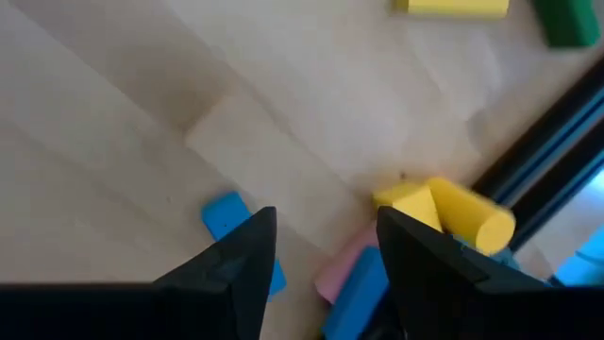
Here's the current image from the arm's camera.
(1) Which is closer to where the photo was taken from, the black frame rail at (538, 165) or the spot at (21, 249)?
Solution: the spot at (21, 249)
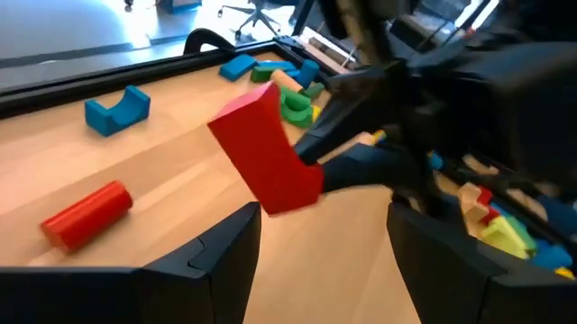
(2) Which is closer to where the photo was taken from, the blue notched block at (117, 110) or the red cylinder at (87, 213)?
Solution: the red cylinder
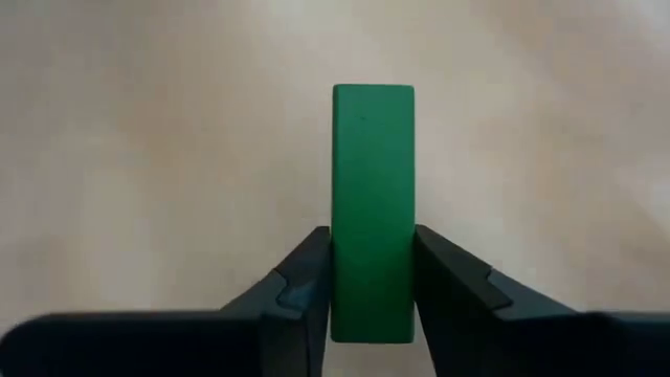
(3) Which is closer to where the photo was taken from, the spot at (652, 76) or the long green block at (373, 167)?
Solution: the long green block at (373, 167)
